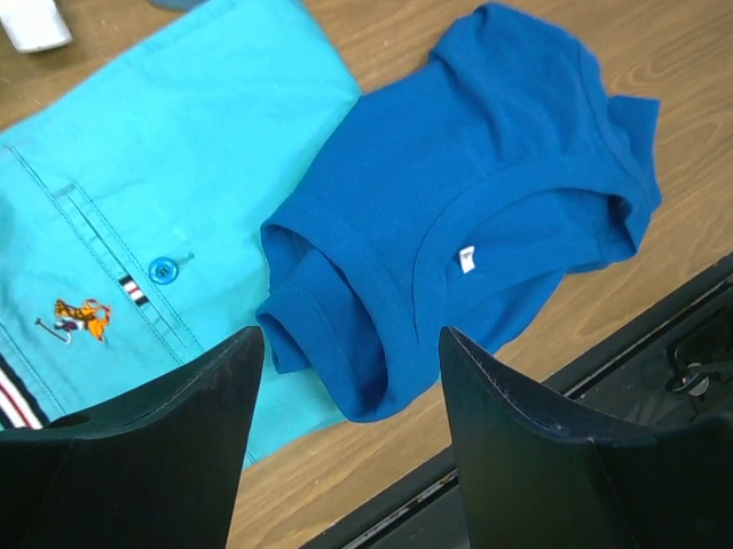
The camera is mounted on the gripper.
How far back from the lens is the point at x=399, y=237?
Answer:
10.8 inches
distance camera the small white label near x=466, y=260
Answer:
11.5 inches
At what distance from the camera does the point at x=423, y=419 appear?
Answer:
13.2 inches
